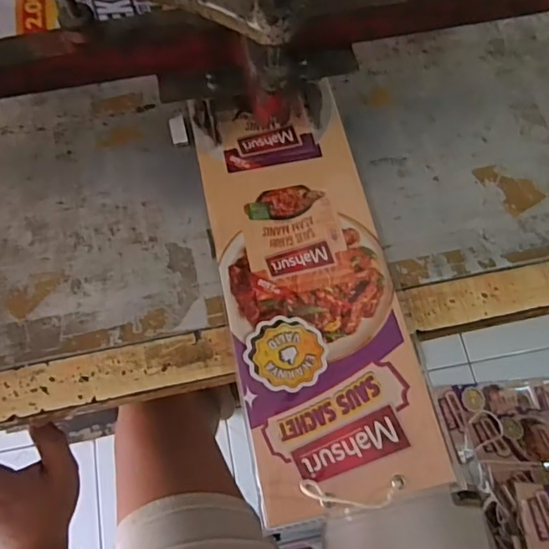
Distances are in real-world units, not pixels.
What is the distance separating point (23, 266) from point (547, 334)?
4.283ft

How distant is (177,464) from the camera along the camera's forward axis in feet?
2.056

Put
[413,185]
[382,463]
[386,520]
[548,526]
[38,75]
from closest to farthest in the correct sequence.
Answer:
1. [382,463]
2. [38,75]
3. [413,185]
4. [386,520]
5. [548,526]

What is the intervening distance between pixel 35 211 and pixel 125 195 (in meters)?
0.070

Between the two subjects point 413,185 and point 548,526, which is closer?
point 413,185

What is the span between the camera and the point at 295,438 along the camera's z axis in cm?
34.4

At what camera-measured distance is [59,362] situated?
14.54 inches

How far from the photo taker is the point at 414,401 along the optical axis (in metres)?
0.353

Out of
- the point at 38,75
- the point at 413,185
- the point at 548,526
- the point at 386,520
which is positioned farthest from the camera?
the point at 548,526

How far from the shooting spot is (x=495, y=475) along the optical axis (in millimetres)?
1103

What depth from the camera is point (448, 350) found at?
51.22 inches

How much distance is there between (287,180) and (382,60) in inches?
6.10

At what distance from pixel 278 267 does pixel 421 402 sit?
5.46 inches

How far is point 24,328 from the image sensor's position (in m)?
0.375

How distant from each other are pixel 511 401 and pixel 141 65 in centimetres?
119.2

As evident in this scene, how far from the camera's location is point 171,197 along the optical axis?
0.414 meters

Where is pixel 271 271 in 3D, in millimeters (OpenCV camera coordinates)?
(-2, -2, 389)

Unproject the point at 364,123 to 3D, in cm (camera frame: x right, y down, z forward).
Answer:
(7.7, -12.9, 44.5)

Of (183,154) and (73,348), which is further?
(183,154)

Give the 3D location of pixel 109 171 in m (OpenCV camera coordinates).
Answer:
(-0.134, -0.083, 0.424)

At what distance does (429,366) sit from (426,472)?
39.31 inches

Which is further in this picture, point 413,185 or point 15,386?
point 413,185

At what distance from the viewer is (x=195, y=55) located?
1.276ft
